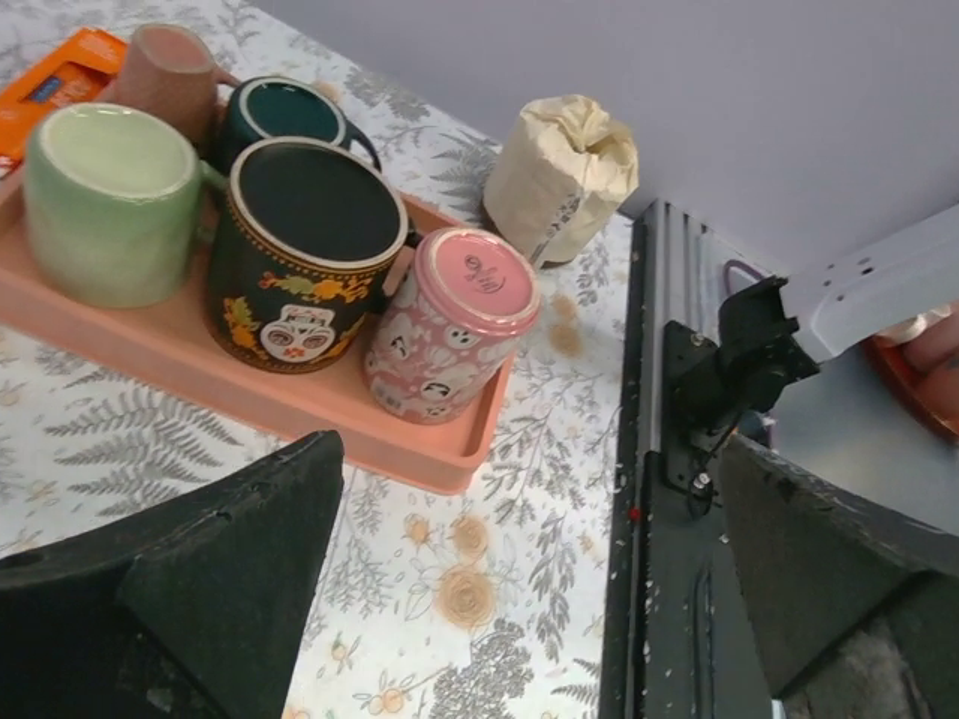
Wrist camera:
Going 10 cm along the direction the fingers point: short of the tray at 150,343 still? Return a boolean.
True
Where does the tray at 150,343 sit laterally compared with the fingertips? Give it in centimetres.
Left: 22 cm
What's the spacing between the jaw tips and the pale green mug? Give it in centimetres.
32 cm
